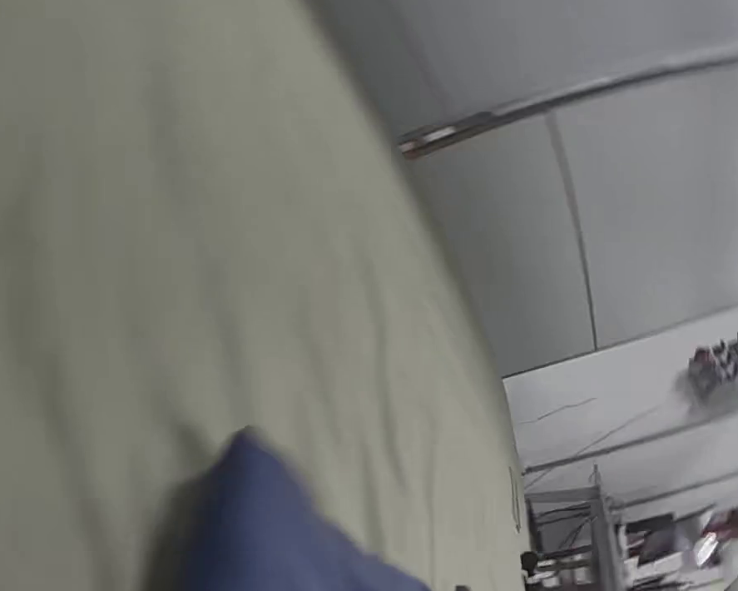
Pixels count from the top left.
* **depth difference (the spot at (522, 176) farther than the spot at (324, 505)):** 4.3ft
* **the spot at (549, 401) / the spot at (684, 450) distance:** 2.9ft
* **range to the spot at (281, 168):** 1.1ft
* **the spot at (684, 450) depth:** 7.2ft
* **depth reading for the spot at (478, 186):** 5.1ft
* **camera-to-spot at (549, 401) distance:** 9.0ft
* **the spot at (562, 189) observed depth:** 5.1ft
